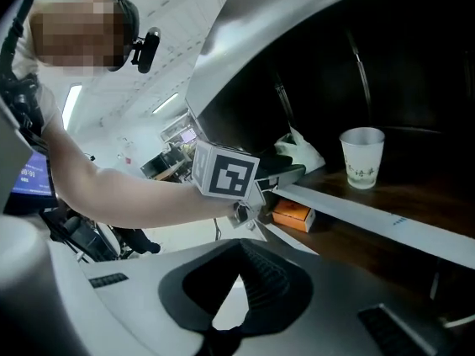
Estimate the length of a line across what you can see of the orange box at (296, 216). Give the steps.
Real size ≈ 15.4 cm
Endpoints: (273, 209), (313, 222)
Apparent size = √((313 - 273)² + (222 - 209)²) = 42 px
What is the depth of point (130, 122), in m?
3.195
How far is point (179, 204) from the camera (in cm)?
17.6
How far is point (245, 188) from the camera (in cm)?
17.0
